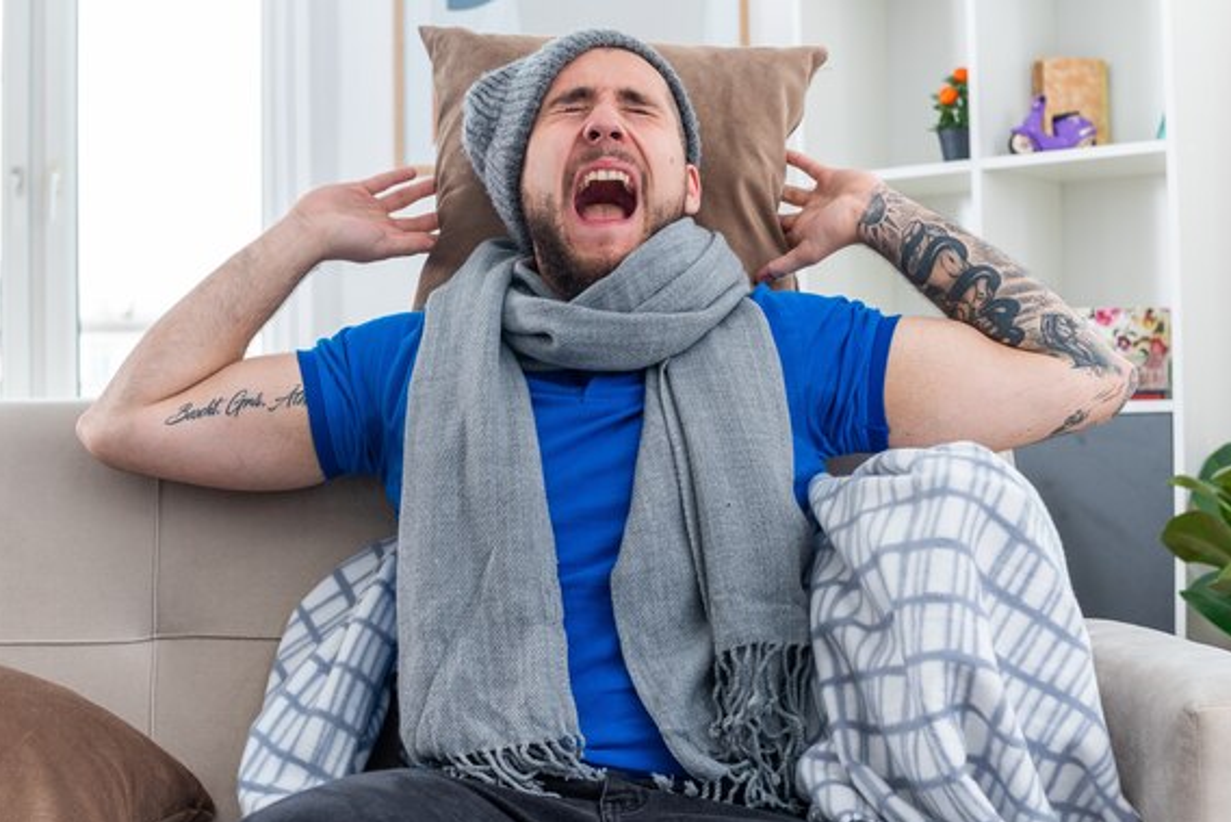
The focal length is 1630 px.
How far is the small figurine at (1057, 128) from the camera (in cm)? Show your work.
Edges: (1008, 139), (1096, 131)
True size ≈ 17.7 cm
Size in pixels = √((1096 − 1008)² + (139 − 131)²) = 88 px
Depth = focal length × true size / size in pixels = 1630 × 17.7 / 88 = 327.9 cm
